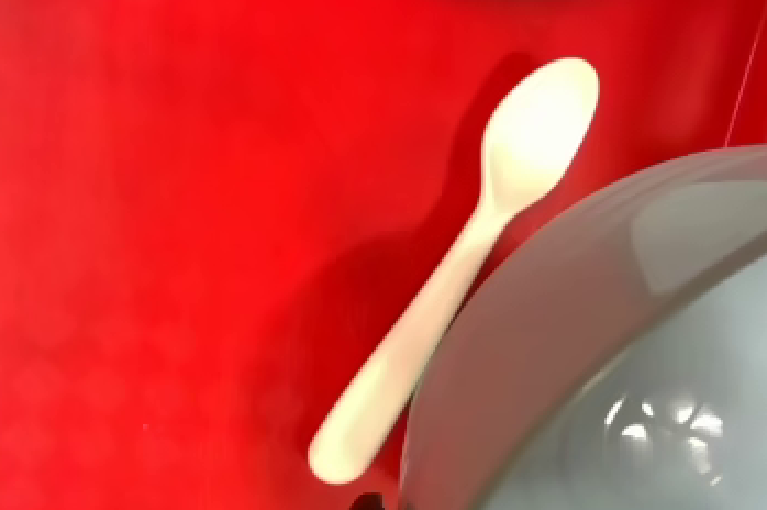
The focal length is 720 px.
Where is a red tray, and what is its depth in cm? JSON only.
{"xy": [139, 86], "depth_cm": 19.3}
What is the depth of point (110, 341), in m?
0.20
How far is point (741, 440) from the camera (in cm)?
12.6
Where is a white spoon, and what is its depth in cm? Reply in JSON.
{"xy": [541, 119], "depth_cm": 23.1}
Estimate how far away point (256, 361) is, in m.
0.22
